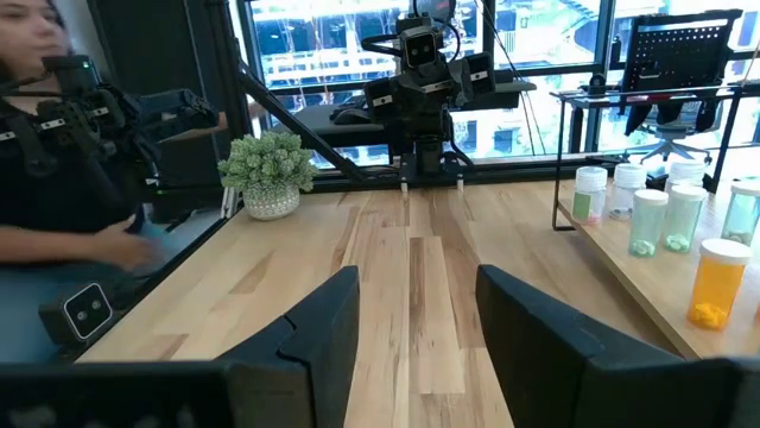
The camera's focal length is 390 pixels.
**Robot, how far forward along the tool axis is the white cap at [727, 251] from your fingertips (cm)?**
Roughly 13 cm.

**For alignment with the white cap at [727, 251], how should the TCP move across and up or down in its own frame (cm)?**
The gripper should go 21 cm right and 6 cm down.

